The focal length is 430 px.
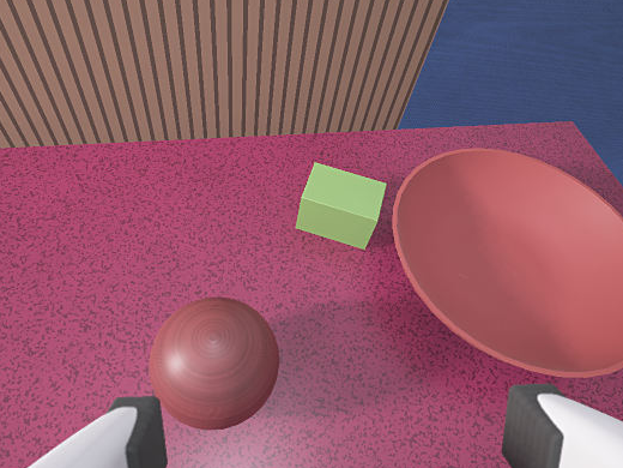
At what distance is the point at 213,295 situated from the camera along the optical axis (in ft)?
0.91

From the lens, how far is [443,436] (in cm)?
25.0

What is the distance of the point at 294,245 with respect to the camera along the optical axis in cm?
31.0

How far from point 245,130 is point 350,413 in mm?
605

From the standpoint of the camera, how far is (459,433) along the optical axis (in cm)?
25.2

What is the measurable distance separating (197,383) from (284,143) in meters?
0.23

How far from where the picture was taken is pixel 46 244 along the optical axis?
0.28m

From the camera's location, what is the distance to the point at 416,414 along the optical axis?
0.835 feet

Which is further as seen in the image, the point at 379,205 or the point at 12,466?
the point at 379,205

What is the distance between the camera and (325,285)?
0.29 meters

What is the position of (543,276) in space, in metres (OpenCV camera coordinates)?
(0.168, 0.031, 0.322)

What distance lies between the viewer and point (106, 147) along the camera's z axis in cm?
33.8

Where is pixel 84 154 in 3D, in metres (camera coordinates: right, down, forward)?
(-0.179, -0.063, 0.330)

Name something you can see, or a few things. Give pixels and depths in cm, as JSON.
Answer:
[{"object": "block", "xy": [340, 205], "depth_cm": 29.0}, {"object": "bowl", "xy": [526, 263], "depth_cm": 32.6}, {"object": "ball", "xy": [213, 363], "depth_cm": 18.9}]

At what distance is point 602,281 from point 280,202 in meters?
0.23

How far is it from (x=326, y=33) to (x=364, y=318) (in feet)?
1.65

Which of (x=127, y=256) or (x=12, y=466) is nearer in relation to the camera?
(x=12, y=466)
